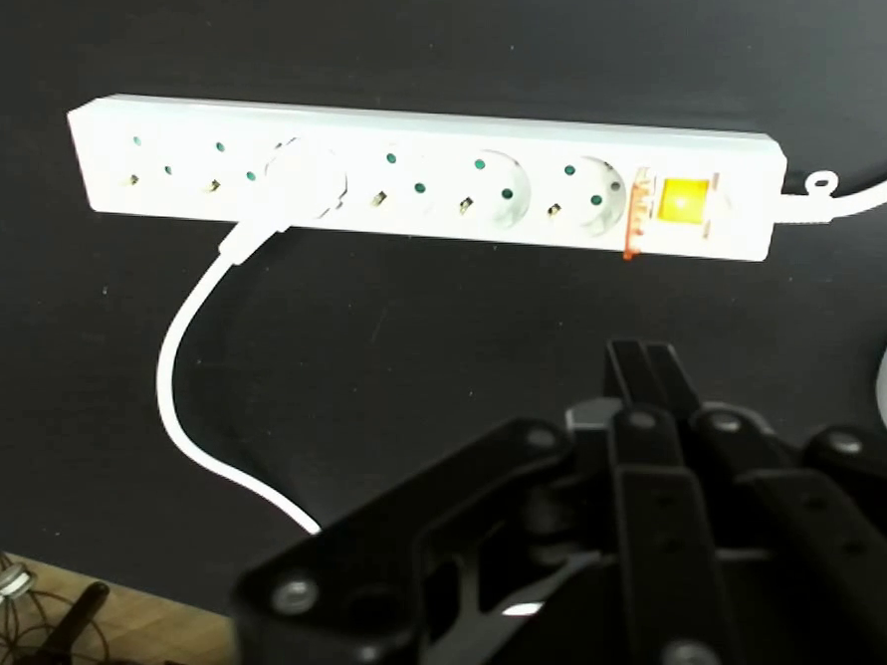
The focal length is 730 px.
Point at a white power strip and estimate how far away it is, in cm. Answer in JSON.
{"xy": [655, 190], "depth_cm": 32.0}
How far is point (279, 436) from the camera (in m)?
0.462
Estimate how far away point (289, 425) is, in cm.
45.7
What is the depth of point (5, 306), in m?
0.437
